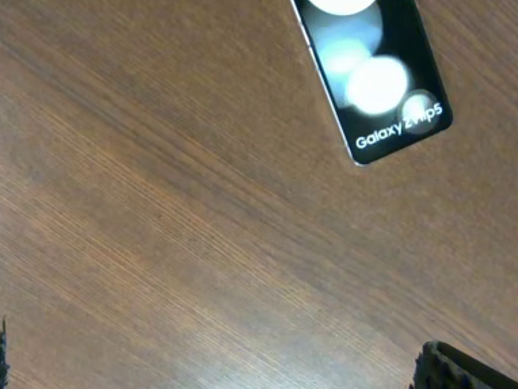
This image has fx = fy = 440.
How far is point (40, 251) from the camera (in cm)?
28.5
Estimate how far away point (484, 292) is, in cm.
31.0
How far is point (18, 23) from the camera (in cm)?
26.3
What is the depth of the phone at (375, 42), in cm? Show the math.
True span ≈ 7.0 cm
Opposite edges: (316, 65), (422, 25)
Span in the image = sqrt((422 - 316)^2 + (65 - 25)^2) = 113 px
Depth = focal length * true span / span in the image = 440 * 7.0 / 113 = 27.3 cm
